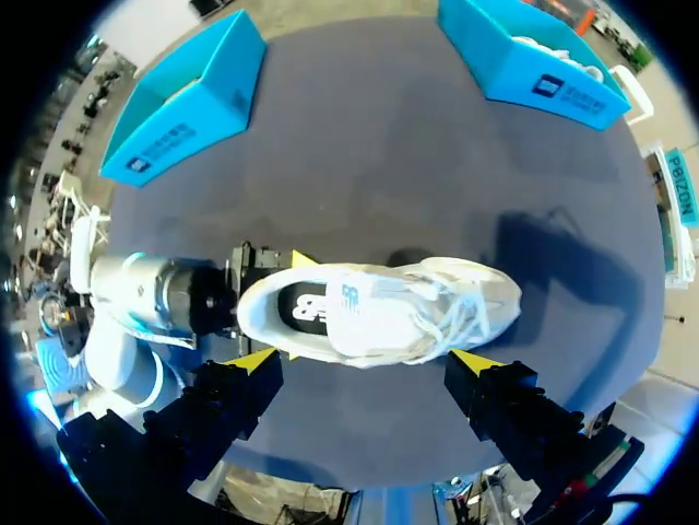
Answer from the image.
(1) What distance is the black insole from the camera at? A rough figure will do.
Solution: 24 centimetres
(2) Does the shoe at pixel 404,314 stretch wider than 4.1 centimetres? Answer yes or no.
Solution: yes
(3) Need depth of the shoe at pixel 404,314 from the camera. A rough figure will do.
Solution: 18 centimetres
